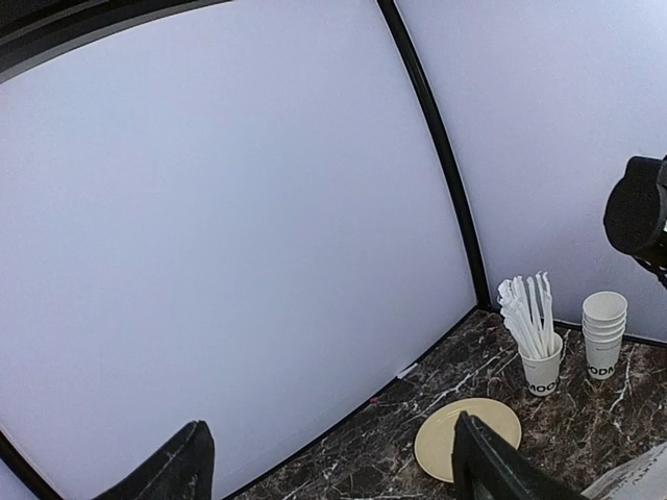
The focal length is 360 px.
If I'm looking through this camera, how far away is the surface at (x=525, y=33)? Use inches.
approx. 22.1 in
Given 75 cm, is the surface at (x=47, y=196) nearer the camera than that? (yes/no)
yes
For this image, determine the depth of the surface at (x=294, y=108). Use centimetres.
approx. 68.4 cm
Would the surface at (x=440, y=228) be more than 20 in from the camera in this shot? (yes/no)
yes
